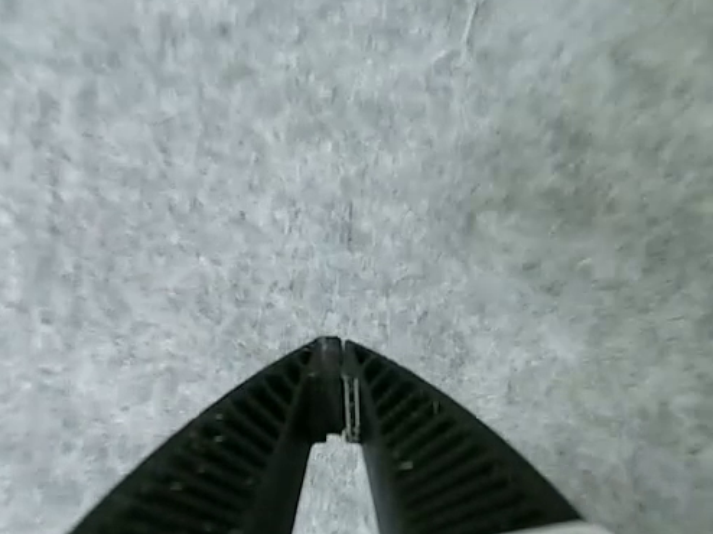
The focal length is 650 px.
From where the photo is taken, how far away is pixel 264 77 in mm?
196

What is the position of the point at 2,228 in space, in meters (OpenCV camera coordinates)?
(-0.108, -0.012, 0.203)

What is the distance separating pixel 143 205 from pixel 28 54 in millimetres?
56

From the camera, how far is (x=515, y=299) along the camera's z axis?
0.661 feet

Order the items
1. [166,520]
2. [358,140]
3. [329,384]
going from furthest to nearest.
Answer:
[358,140]
[329,384]
[166,520]

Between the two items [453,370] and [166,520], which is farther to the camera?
[453,370]

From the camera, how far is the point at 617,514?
21.0cm

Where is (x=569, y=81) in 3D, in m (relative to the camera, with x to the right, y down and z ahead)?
(0.064, -0.055, 0.194)

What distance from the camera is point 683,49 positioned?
193mm

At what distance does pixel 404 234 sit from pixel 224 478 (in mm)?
121

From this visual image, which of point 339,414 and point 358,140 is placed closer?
point 339,414

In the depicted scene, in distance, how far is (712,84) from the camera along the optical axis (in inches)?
7.64

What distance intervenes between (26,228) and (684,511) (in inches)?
8.79

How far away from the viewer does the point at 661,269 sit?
0.201 m

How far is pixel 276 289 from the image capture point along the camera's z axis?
7.98 inches

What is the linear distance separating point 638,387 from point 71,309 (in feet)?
0.583

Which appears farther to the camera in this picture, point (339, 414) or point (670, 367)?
point (670, 367)

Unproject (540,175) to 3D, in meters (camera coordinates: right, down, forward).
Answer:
(0.056, -0.028, 0.197)

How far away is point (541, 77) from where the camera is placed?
0.637ft

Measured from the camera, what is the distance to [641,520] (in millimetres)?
210

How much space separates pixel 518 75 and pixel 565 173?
0.107 feet

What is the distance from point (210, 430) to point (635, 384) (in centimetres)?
15.2

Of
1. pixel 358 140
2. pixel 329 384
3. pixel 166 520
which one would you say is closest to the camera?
pixel 166 520
